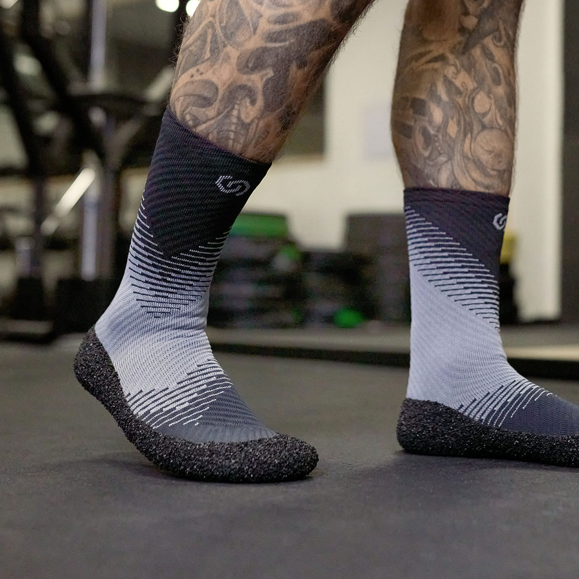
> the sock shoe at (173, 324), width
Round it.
12 cm
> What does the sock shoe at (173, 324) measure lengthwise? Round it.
36 cm
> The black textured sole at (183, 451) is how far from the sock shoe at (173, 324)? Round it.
14 cm
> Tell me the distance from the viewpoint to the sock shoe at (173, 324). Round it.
113 cm
